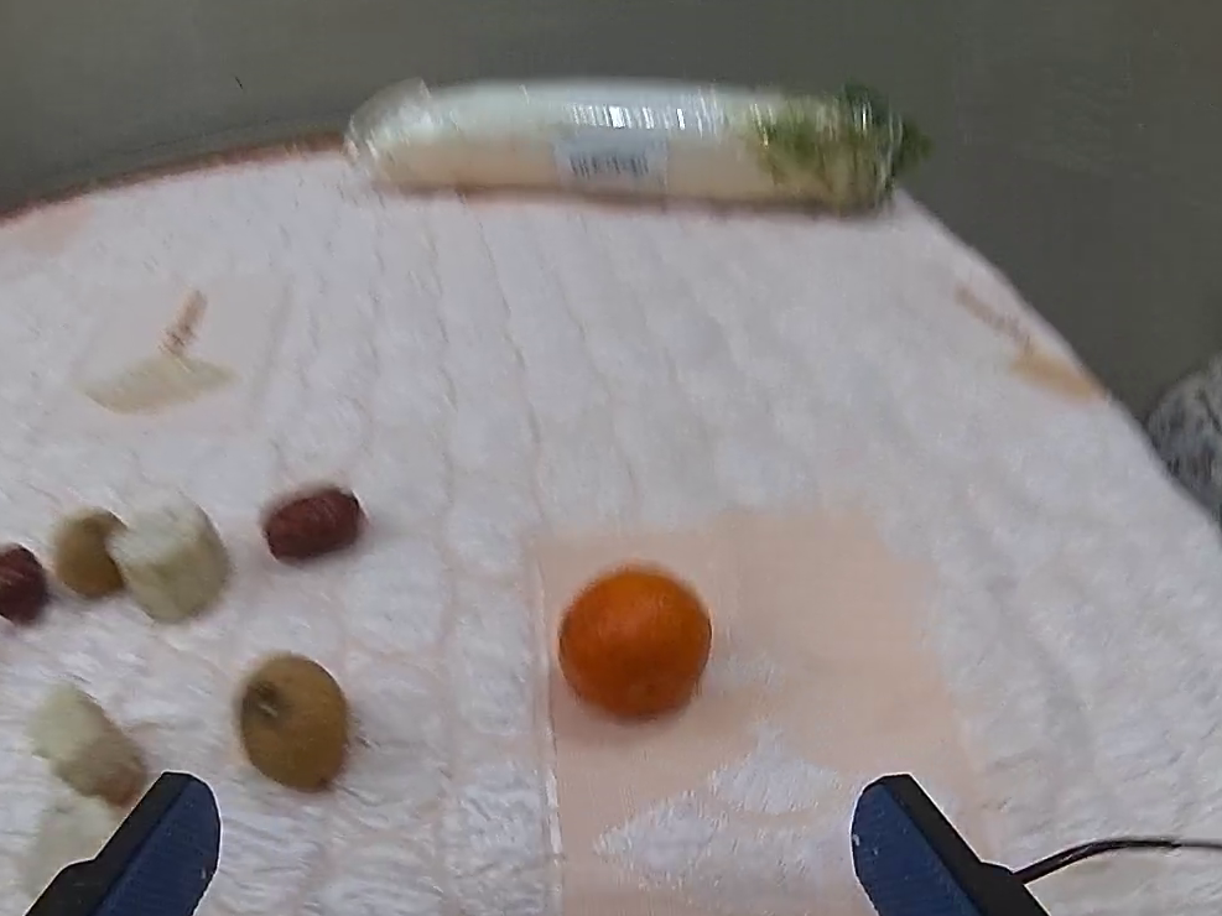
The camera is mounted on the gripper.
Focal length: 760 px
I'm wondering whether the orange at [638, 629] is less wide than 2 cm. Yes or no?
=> no
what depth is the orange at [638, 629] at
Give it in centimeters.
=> Depth: 15.9 cm.
